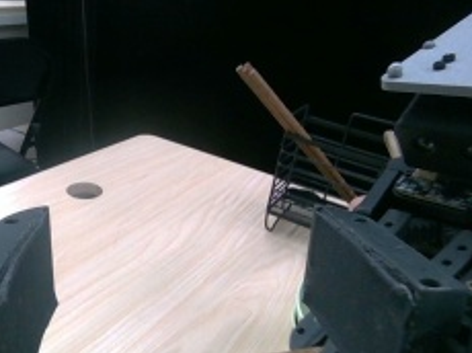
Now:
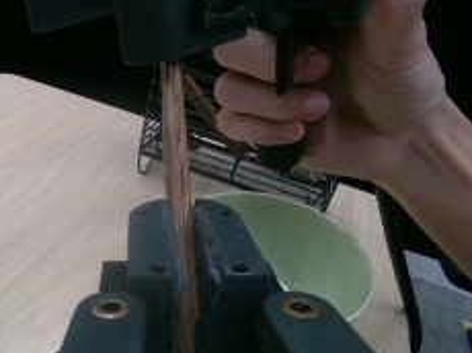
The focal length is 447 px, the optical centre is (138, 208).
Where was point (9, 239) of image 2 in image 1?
[155, 284]
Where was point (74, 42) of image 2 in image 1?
[203, 97]
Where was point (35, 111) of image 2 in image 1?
[173, 170]
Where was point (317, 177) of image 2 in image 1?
hidden
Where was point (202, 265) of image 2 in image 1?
on the gripper
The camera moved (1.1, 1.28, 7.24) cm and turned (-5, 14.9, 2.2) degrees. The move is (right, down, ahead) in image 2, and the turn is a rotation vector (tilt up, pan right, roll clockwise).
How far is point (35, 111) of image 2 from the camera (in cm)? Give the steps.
Same point in image 1: (173, 170)
Lens distortion: small
Corrected for the turn = (173, 170) rotated by (5, -14.9, -2.2) degrees = (53, 130)
Shift in y = 130 - 111 = 19 px
Pixels from centre = 130 - 208 = -78 px
Depth = (focal length * move down - pixels from centre * move ahead) / shift = (447 * 1.28 - (-78) * 7.24) / 19 = (572.16 - (-564.72)) / 19 = 1136.88 / 19 = 59.8 cm
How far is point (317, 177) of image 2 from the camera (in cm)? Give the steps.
Same point in image 1: hidden, so can't triangulate
Depth ≈ 49.4 cm
